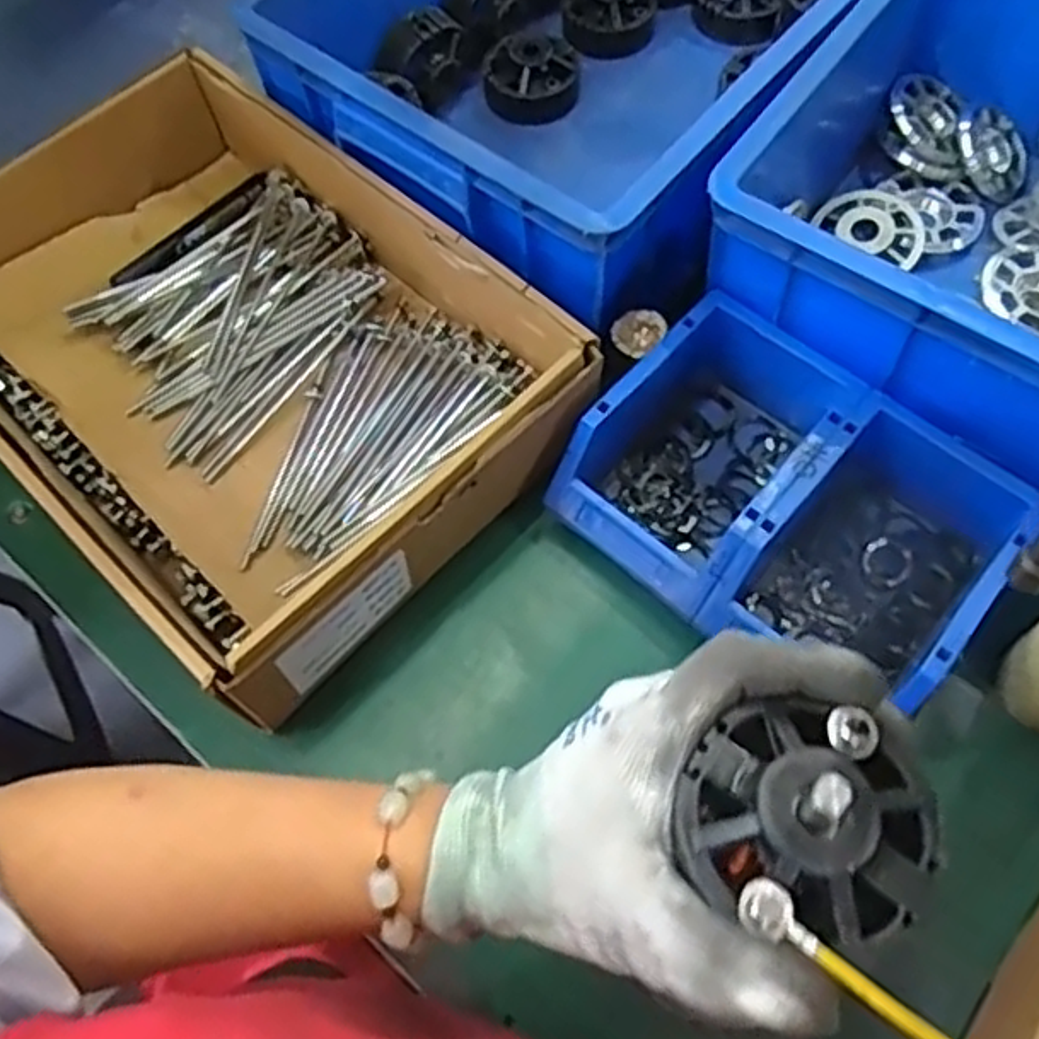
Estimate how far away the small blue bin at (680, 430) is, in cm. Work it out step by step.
Edges: (793, 341), (608, 557)
Physical size ≈ 16.2 cm
Apparent size = √((793 − 608)² + (557 − 341)²) = 284 px
Focal length ≈ 970 px
Distance from the camera = focal length × physical size ÷ apparent size = 970 × 16.2 ÷ 284 = 55.3 cm
